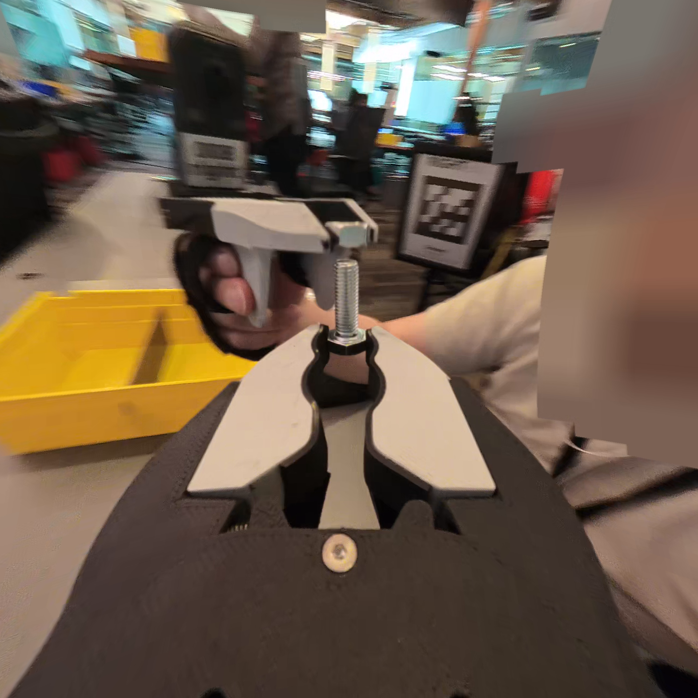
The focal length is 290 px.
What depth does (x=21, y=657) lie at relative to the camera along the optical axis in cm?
22.4

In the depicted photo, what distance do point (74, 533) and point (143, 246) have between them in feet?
2.717

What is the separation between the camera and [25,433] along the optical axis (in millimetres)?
316

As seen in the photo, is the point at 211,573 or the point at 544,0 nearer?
the point at 211,573

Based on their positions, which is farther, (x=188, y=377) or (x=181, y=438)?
(x=188, y=377)

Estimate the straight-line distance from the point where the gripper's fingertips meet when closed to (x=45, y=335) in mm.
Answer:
495

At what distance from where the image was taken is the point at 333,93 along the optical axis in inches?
192.82

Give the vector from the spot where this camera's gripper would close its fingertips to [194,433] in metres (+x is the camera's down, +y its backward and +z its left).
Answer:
(0.031, 0.067, 0.040)

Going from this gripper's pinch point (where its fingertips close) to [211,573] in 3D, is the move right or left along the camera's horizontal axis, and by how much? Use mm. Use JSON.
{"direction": "left", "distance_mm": 22}

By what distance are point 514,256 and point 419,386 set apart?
194.9cm

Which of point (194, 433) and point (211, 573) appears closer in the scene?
point (211, 573)

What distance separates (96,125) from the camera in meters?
4.272

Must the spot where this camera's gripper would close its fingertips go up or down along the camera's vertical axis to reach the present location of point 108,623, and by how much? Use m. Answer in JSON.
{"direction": "down", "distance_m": 0.049}

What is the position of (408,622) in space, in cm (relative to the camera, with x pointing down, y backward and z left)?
(4.0, -4.3, -0.9)

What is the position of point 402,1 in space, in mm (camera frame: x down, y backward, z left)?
(-5394, -4552, -828)

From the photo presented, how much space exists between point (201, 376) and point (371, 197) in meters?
4.684

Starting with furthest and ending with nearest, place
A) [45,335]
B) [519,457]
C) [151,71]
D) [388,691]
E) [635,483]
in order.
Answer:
[151,71], [45,335], [635,483], [519,457], [388,691]

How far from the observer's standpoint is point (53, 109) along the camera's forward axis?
10.345 feet

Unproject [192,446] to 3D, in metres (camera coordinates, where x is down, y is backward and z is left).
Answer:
(0.024, -0.073, 0.039)

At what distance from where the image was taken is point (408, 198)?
805mm

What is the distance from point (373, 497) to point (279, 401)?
12.18 inches

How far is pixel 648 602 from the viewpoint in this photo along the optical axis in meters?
0.251

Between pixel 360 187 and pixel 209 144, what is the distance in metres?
2.367

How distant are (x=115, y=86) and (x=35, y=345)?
5927mm

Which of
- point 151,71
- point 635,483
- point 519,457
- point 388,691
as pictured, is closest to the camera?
point 388,691

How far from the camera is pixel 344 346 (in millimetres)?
123

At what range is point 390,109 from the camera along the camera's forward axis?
4407 millimetres
